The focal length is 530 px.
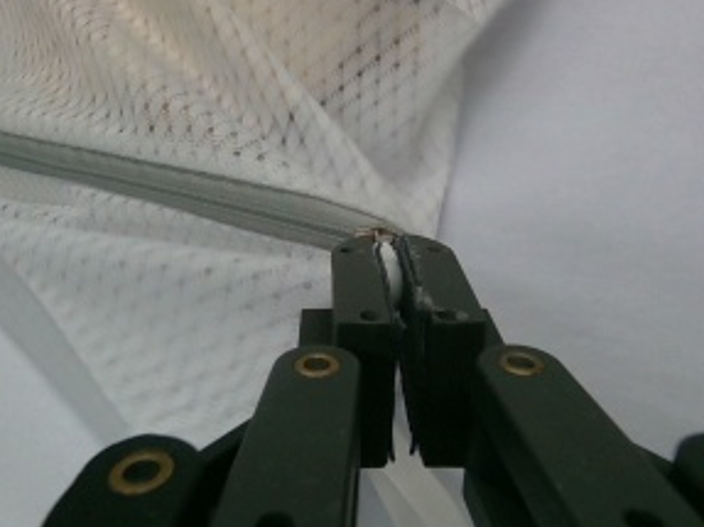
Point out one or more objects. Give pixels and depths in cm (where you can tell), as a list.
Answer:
- zipper (84, 165): 18.1 cm
- mesh (207, 82)

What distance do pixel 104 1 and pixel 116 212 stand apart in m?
0.078

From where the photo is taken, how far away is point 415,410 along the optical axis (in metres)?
0.083

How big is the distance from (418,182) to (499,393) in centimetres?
10.9

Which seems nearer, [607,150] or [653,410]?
[653,410]

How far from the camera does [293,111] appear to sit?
16.0 centimetres

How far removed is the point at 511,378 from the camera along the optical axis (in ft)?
0.230

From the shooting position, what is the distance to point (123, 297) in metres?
0.157

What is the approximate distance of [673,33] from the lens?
0.644 ft

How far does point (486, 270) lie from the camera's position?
0.501 ft

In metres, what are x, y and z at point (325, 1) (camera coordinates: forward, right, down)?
(0.169, -0.009, -0.083)

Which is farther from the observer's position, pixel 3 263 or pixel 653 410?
pixel 3 263

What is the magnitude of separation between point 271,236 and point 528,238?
76mm

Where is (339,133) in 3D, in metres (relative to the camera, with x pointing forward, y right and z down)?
(0.152, -0.003, -0.037)

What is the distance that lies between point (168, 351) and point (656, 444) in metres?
0.121

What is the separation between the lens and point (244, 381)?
0.133 metres

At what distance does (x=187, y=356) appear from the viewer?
142 millimetres
